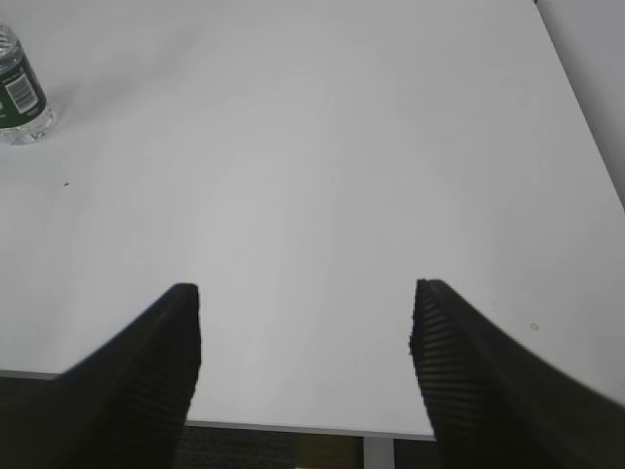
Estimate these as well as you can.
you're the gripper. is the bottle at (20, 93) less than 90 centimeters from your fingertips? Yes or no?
yes
